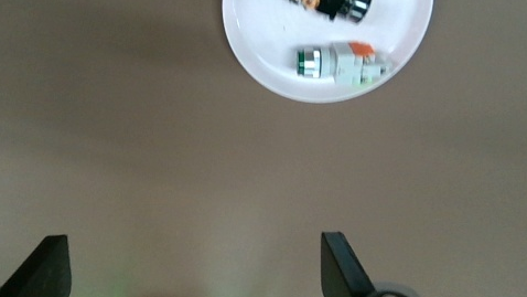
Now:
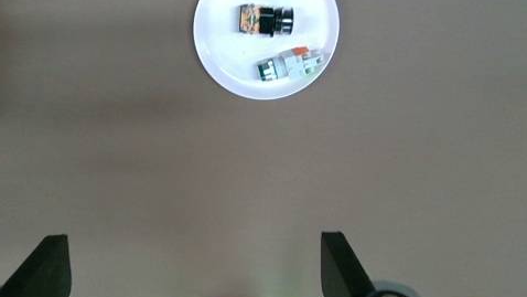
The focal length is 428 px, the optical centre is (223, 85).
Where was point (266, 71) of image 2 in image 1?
[308, 63]
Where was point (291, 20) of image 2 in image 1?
[366, 6]
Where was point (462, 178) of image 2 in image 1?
[493, 249]
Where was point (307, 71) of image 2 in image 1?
[362, 80]
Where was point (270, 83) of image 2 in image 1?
[307, 80]
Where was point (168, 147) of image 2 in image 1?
[149, 118]
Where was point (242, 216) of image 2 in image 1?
[217, 221]
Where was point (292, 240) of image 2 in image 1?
[269, 260]
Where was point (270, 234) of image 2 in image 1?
[245, 248]
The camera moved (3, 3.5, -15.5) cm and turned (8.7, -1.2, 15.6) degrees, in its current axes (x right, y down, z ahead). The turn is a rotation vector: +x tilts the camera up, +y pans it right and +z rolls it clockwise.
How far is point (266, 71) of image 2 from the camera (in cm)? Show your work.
Same point in image 1: (308, 63)
Lens distortion: small
Without the rotation = (308, 63) rotated by (-8.7, 1.2, -15.6) degrees = (317, 104)
Parallax in x = 317 - 266 = 51 px
Pixels from centre = 317 - 223 = 94 px
Depth = (focal length × move right - pixels from centre × move ahead) / parallax = (428 × 3 - 94 × (-15.5)) / 51 = (1284 - (-1457)) / 51 = 2741 / 51 = 53.7 cm
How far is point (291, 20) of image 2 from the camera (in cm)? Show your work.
Same point in image 1: (366, 6)
Lens distortion: small
Without the rotation = (366, 6) rotated by (-8.7, 1.2, -15.6) degrees = (355, 35)
Parallax in x = 355 - 291 = 64 px
Pixels from centre = 355 - 223 = 132 px
Depth = (focal length × move right - pixels from centre × move ahead) / parallax = (428 × 3 - 132 × (-15.5)) / 64 = (1284 - (-2046)) / 64 = 3330 / 64 = 52.0 cm
